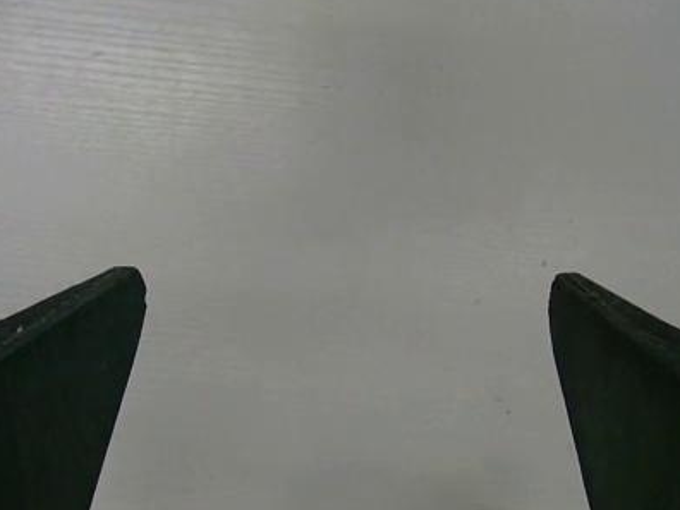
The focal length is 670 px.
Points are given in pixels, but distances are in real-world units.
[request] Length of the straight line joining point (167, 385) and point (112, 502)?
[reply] 0.052 meters
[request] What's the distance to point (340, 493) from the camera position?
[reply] 0.306 meters
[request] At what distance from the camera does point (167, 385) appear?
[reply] 0.296 meters
